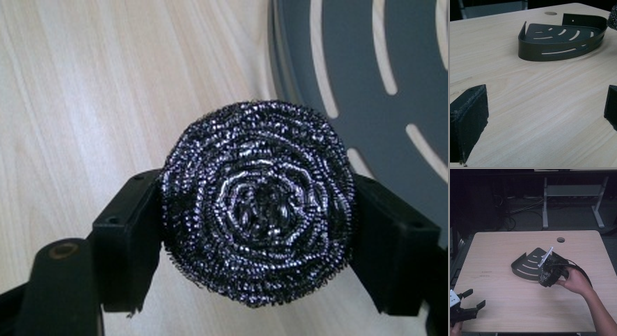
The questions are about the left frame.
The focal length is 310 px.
The image puts the scourer seen at (x=256, y=203) at a depth of 67 millimetres.
The image puts the point at (x=160, y=36) at a depth of 198 millimetres.
The image puts the point at (x=173, y=59) at a depth of 196 millimetres.
The image puts the point at (x=317, y=115) at a depth of 72 millimetres.
The image puts the point at (x=262, y=200) at a depth of 67 millimetres.
The image puts the point at (x=27, y=84) at a depth of 196 millimetres.
Checking the point at (x=363, y=249) against the point at (x=36, y=18), the one with less depth is the point at (x=363, y=249).
The estimated distance from the point at (x=173, y=59) to the scourer seen at (x=256, y=203) is 156 millimetres.
